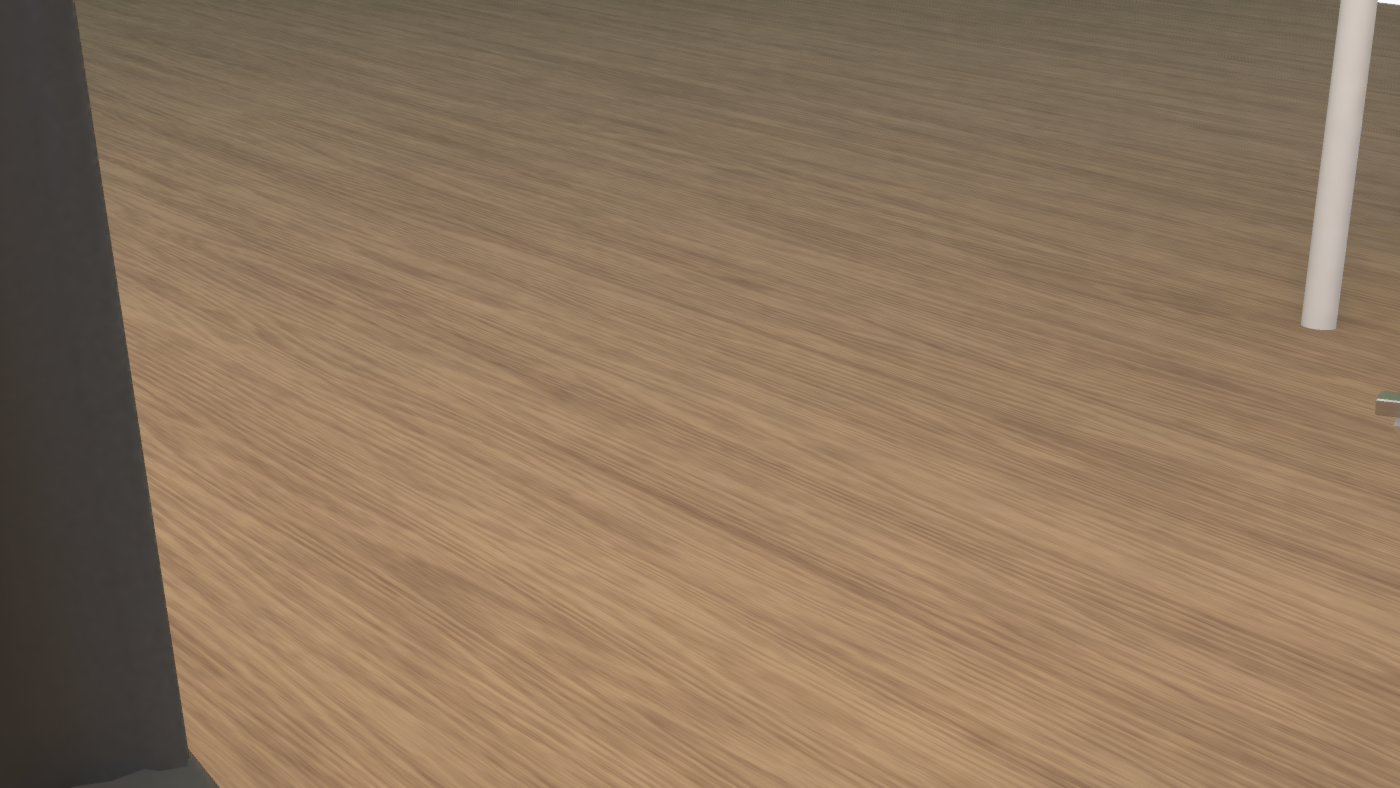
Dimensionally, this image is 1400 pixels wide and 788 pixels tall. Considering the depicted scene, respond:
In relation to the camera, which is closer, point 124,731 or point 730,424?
point 124,731

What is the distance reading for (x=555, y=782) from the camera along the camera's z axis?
0.926 metres

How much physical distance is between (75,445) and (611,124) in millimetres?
2313

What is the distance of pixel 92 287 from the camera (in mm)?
479

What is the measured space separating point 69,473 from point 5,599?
30 millimetres

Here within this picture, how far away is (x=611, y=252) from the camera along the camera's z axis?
6.557 ft

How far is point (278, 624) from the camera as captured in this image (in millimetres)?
1081

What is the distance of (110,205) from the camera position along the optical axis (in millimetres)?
2086

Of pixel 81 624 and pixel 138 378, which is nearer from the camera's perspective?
pixel 81 624

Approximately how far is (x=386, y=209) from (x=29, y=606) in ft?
5.508

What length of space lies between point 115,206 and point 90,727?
165.4 cm

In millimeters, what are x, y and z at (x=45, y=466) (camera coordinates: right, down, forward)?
(-137, 15, 476)

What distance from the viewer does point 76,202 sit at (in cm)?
47.2

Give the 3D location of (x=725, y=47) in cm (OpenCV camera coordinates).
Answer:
(4.1, -56.1, 369.4)

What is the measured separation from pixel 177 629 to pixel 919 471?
50.0 centimetres

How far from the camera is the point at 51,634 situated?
0.487m

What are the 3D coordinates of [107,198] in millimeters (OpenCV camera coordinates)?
(-550, -182, 2118)

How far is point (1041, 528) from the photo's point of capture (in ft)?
4.236

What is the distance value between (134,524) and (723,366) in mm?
1130

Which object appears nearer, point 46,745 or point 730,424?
point 46,745

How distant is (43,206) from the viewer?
46.5cm
